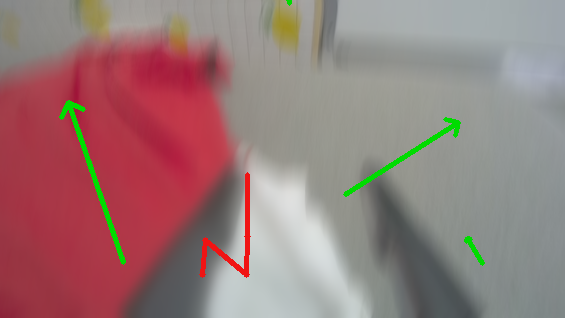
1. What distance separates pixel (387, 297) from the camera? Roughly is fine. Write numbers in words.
Nineteen centimetres.
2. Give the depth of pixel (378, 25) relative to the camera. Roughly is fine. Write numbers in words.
Ninety-nine centimetres.
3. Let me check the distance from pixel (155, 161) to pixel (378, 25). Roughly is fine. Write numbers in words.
Ninety-eight centimetres.
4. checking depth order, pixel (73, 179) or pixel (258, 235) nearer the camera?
Pixel (258, 235).
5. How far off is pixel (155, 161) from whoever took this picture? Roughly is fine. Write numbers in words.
Twenty-four centimetres.
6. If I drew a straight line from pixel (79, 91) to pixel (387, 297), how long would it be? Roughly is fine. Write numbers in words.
Thirty-five centimetres.
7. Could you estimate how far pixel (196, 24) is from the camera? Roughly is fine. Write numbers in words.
Eighty-seven centimetres.
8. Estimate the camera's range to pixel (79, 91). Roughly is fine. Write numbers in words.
Thirty-one centimetres.
